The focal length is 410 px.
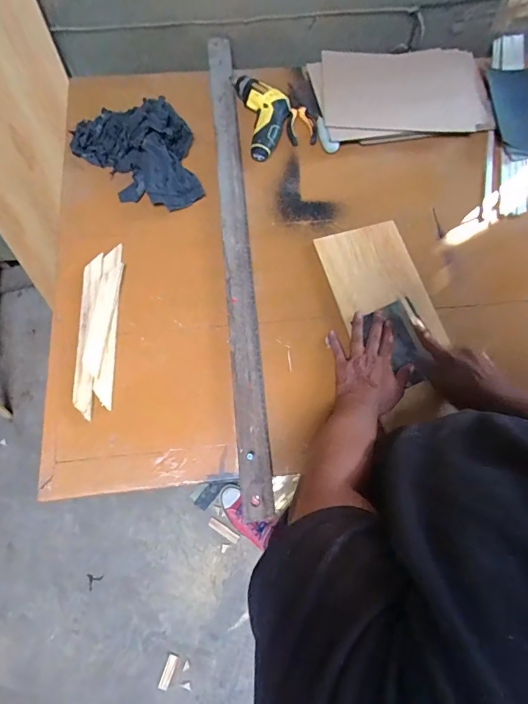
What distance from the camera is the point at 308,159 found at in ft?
2.674

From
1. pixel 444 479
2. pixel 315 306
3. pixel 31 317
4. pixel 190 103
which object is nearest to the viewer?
pixel 444 479

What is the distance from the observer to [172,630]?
1225 millimetres

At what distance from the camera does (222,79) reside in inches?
33.29

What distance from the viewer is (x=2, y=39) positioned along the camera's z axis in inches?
33.52

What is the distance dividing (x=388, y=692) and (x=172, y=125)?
85.6cm

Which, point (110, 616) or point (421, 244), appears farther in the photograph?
point (110, 616)

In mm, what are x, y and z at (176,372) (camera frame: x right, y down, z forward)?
(-145, 33, 686)

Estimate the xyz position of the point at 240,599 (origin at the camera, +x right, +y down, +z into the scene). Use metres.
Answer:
(-0.071, 0.756, 1.261)

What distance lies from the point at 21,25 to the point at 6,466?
123.9cm

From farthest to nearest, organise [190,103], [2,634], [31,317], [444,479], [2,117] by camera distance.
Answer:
[31,317] → [2,634] → [2,117] → [190,103] → [444,479]

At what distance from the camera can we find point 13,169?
1.061 meters

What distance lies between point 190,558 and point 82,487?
32.48 inches

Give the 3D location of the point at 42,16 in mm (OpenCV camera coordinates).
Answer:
(-447, -678, 832)

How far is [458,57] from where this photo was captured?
862 millimetres

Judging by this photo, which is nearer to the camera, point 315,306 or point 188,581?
point 315,306

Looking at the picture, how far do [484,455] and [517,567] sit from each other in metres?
0.133

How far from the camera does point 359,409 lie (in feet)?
1.818

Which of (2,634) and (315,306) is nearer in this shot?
(315,306)

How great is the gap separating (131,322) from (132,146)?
34.3 cm

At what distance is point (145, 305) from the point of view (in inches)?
27.83

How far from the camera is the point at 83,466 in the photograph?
2.028 ft

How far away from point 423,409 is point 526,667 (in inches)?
21.73
